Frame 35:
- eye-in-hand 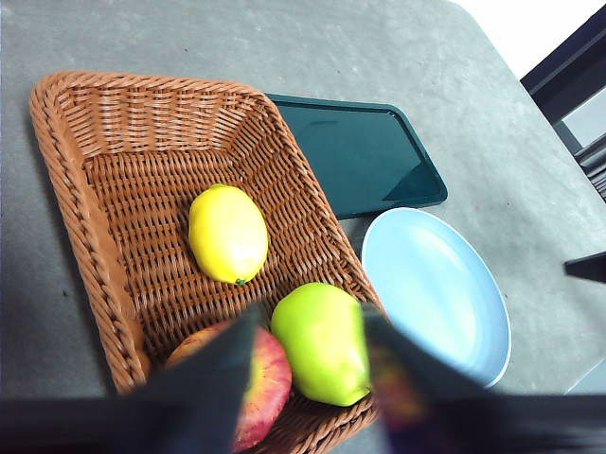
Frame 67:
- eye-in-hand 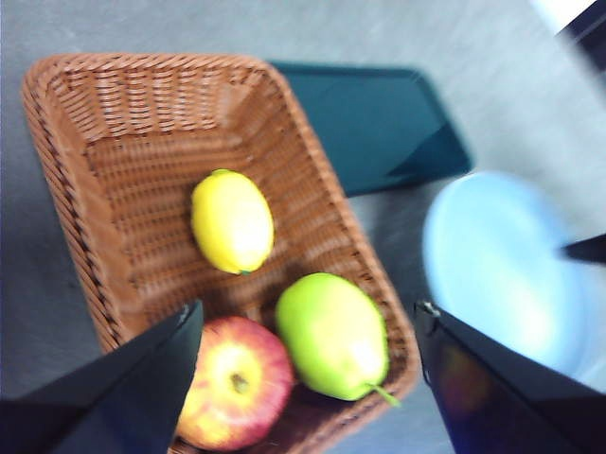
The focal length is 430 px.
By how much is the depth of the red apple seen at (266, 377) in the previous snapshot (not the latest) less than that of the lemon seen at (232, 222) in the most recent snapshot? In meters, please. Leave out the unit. 0.049
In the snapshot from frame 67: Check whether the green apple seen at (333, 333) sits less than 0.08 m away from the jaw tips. no
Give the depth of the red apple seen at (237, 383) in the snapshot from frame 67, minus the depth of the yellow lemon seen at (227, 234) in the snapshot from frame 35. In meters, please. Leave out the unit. -0.058
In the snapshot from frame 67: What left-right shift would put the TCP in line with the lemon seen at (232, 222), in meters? 0.053 left
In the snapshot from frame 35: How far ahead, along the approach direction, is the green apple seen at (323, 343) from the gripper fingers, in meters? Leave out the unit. 0.117
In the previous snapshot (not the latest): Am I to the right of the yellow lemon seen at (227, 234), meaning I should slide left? yes
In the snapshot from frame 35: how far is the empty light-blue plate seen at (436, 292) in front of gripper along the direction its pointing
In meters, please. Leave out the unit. 0.306
